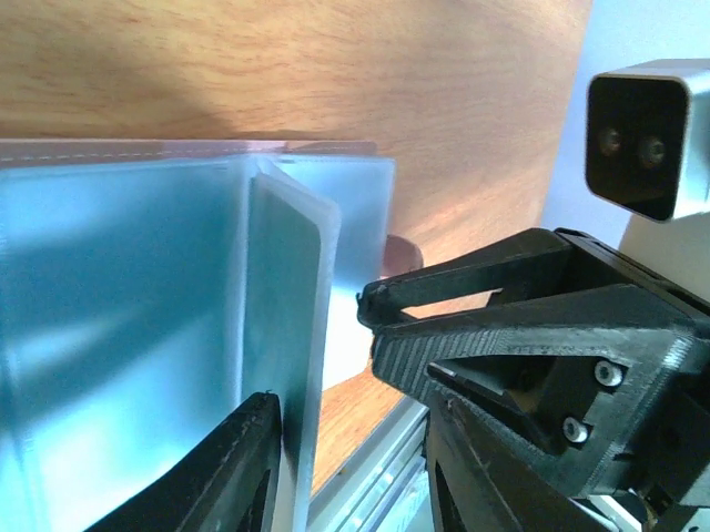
What is the distance between the camera and the spot at column 646, row 371? Report lengths in cm. Number only.
Answer: 11
What's the range from the camera to the spot at column 464, row 22? Report lengths in cm. Number only.
Answer: 23
The spot at column 198, row 120 is how far from the camera? Report lengths in cm. Number only.
Answer: 11
I want to know how far the spot at column 198, row 120 is from the spot at column 154, row 49. Report lengths in cm. Number only.
Answer: 2
What's the distance to the spot at column 656, row 495 from the camera position? Report lengths in cm. Number only.
Answer: 13
The spot at column 656, row 495 is how far from the spot at column 646, row 371? Report lengths in cm. Number only.
Answer: 4
